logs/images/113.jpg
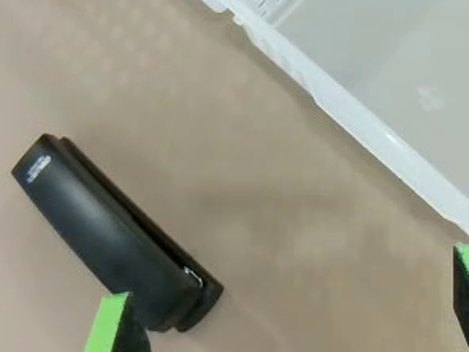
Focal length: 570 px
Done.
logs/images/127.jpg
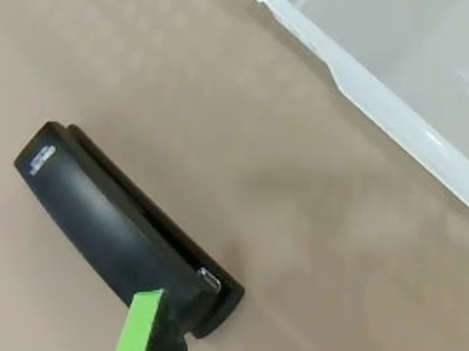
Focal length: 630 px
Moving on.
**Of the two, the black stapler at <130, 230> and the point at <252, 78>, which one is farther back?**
point at <252, 78>

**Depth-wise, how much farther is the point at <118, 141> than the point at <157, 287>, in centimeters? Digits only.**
6.0

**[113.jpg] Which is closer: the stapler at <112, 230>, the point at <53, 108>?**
stapler at <112, 230>

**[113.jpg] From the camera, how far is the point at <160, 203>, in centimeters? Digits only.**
30.3

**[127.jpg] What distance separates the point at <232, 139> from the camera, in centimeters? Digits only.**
30.3

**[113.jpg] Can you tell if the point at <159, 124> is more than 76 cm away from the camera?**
no

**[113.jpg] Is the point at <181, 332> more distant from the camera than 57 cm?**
no

